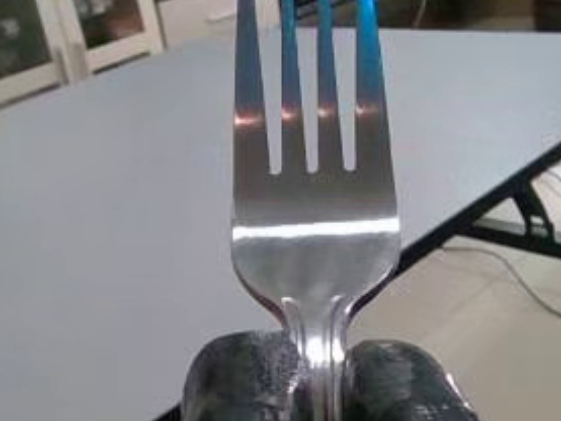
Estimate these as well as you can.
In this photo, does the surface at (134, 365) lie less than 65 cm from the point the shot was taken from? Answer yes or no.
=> yes
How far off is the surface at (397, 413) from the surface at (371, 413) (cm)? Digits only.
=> 0.3
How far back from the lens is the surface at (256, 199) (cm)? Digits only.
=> 13.0
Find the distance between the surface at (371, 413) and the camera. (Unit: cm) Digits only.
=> 7.6
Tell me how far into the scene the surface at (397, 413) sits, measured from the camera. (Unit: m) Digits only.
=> 0.073
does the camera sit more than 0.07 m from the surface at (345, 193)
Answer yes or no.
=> yes
